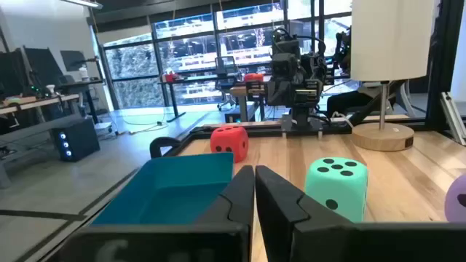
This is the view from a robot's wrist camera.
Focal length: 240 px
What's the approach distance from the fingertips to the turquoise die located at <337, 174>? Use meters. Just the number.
0.202
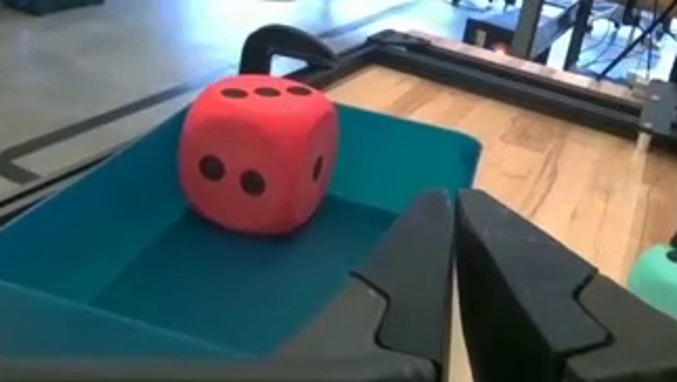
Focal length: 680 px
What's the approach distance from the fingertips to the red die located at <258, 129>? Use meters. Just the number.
0.269
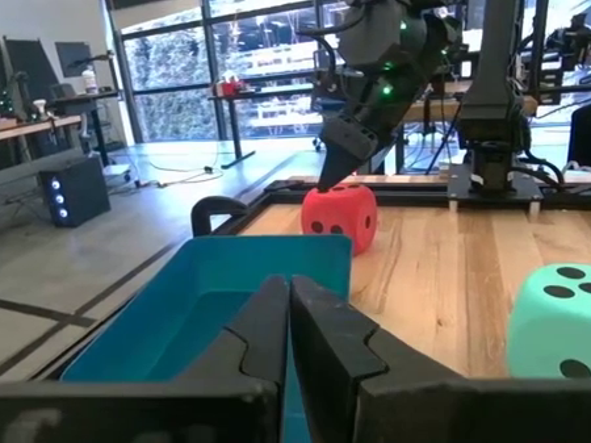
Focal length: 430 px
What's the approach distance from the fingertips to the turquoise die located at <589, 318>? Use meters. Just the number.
0.126
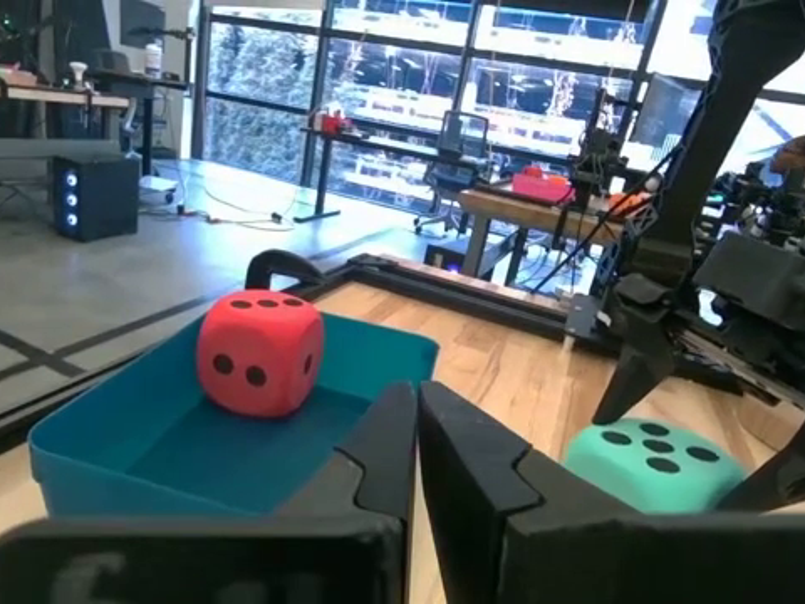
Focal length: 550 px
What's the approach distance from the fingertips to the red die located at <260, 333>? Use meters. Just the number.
0.269
